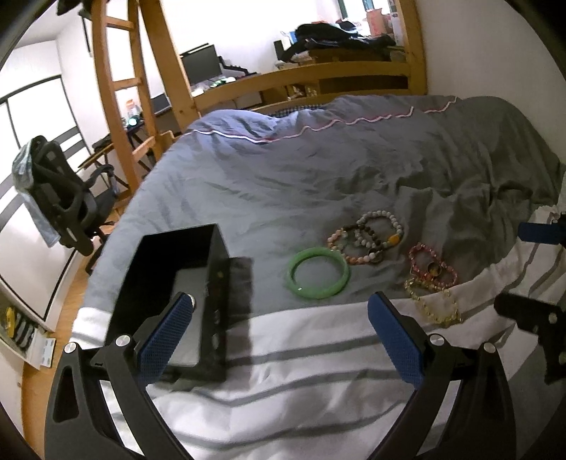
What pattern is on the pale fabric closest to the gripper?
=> Grey and white stripes
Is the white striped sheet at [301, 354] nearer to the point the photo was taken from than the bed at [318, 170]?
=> yes
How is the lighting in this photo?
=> The scene is brightly lit, with the white walls in the background looking very bright.
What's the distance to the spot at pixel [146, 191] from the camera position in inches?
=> approx. 15.4 inches
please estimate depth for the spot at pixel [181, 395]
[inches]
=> approx. 5.6 inches
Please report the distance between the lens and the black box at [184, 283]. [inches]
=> approx. 11.0 inches
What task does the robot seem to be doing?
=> It seems to be picking up bracelets or similar jewelry from the fabric, perhaps to put them in the black box.
